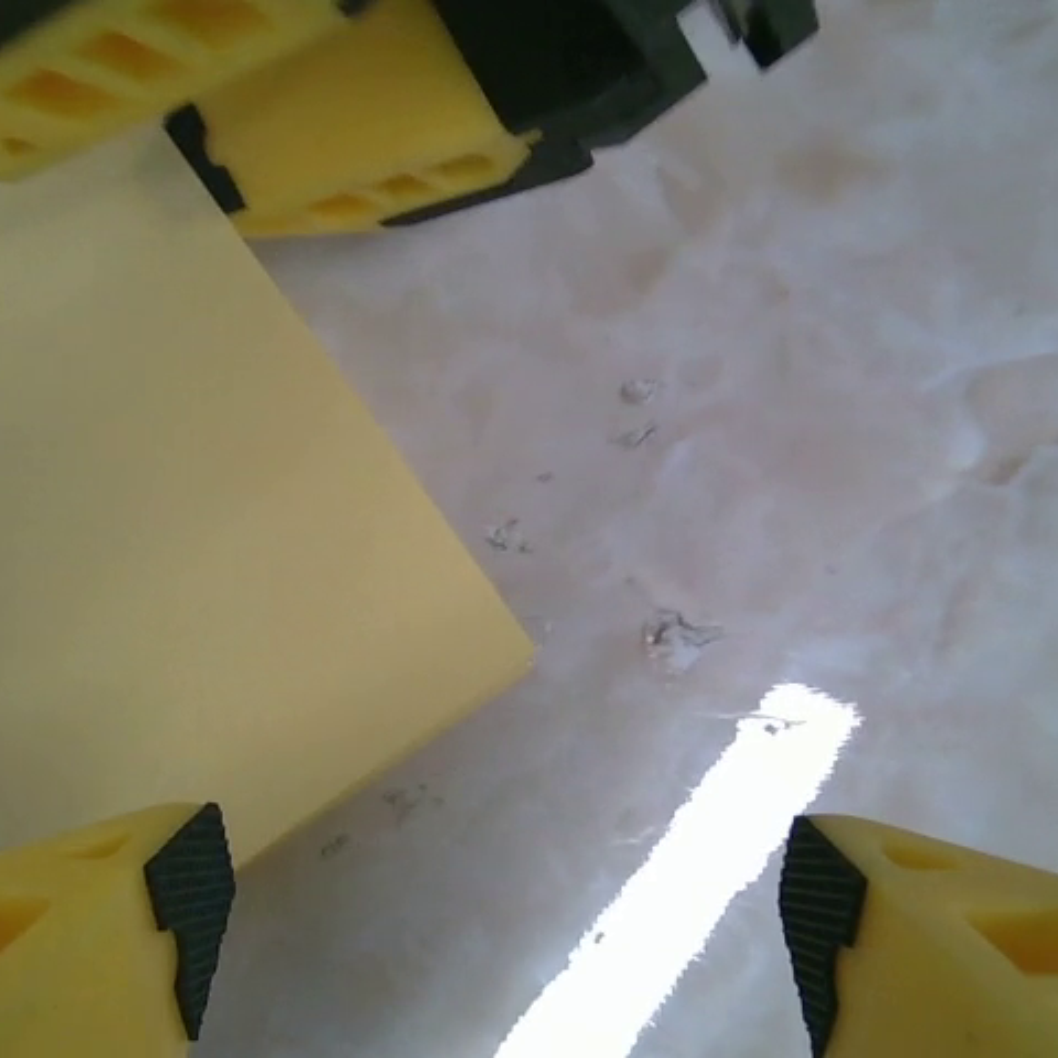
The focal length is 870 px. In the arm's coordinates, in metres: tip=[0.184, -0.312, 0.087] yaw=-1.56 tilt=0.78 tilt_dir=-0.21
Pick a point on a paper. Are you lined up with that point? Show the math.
Paper: at (98, 508)
Where the gripper would land if it went straight down: (422, 832)
Gap right in the picture ≈ -0.065 m
Gap up in the picture ≈ 0.059 m
Picture right, in the arm's axes = (cos(yaw), sin(yaw)) = (cos(-1.56), sin(-1.56)) = (0.011, -1.000)
Picture up, in the arm's axes = (-sin(yaw), cos(yaw)) = (1.000, 0.011)
Move = gap right × picture right + gap up × picture up = -0.065 × (0.011, -1.000) + 0.059 × (1.000, 0.011) = (0.058, 0.066) m
Target = tip + move = (0.184, -0.312) + (0.058, 0.066) = (0.242, -0.246) m
Length of the move = √(0.058² + 0.066²) = 0.088 m
Lined up (within 0.02 m)? 0.088 ≥ 0.02, so no
